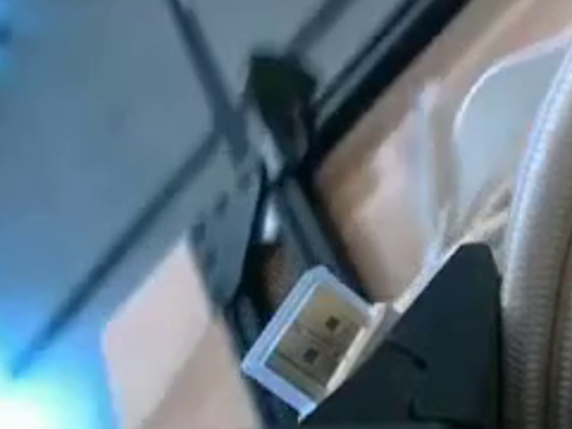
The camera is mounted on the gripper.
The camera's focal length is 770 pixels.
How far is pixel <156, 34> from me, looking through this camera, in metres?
The camera is separated from pixel <156, 34> by 2.39 m.
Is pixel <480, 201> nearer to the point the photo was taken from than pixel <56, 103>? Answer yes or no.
yes
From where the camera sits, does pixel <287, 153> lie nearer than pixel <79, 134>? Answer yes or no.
yes
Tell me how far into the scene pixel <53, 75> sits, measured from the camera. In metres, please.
Seen from the camera, pixel <53, 75> lies at a depth of 2.78 m.
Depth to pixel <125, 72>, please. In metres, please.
Pixel <125, 72> sits 2.46 m from the camera.
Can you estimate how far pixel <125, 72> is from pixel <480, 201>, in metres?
The direct distance between pixel <480, 201> and pixel <125, 72> works out to 2.31 m.
